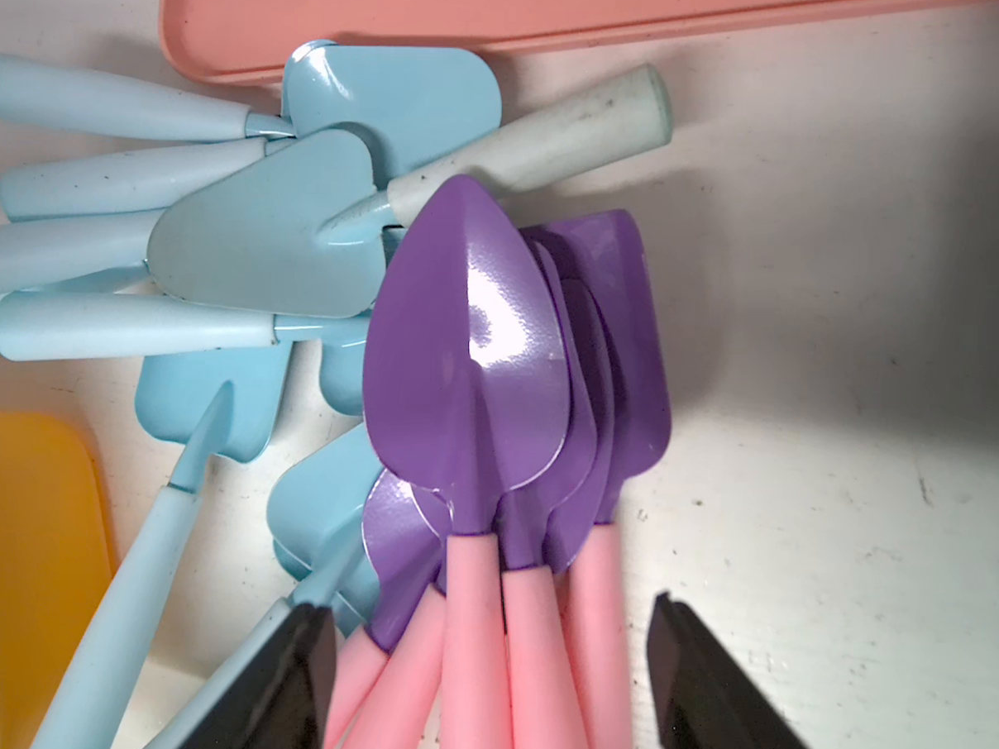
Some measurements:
**In the direction the gripper is pointing, how far off is the purple-bladed shovel seen at <463, 382>, in cm? Answer in a sentence.**
Depth-wise, along the approach, the purple-bladed shovel seen at <463, 382> lies in front of the fingers by 10.3 cm.

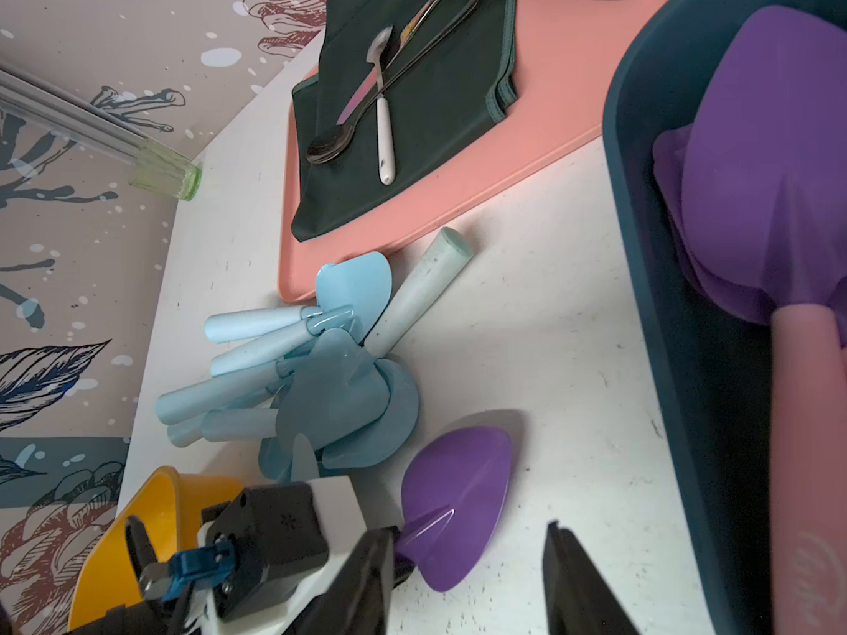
**In the direction the gripper is pointing, how far off is the purple shovel seen at <457, 476>, in cm? Answer in a sentence.**
Depth-wise, along the approach, the purple shovel seen at <457, 476> lies in front of the fingers by 11.3 cm.

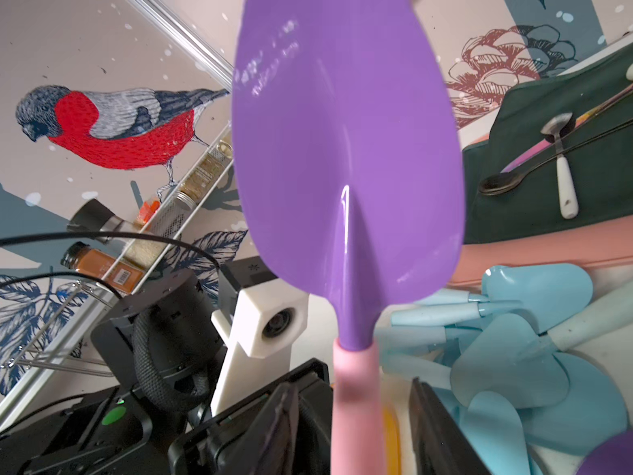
**In the direction the gripper is pointing, how far off is the purple shovel seen at <347, 147>, in cm? Answer in a sentence.**
Depth-wise, along the approach, the purple shovel seen at <347, 147> lies in front of the fingers by 0.7 cm.

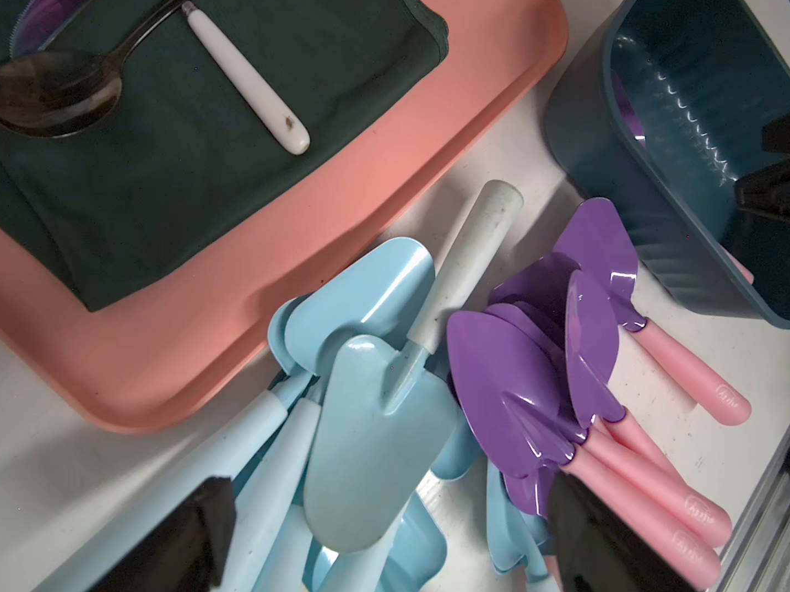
**In the direction the gripper is pointing, how far off is the dark blue oblong storage box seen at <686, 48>, in cm? Answer in a sentence.**
Depth-wise, along the approach, the dark blue oblong storage box lies in front of the fingers by 28.7 cm.

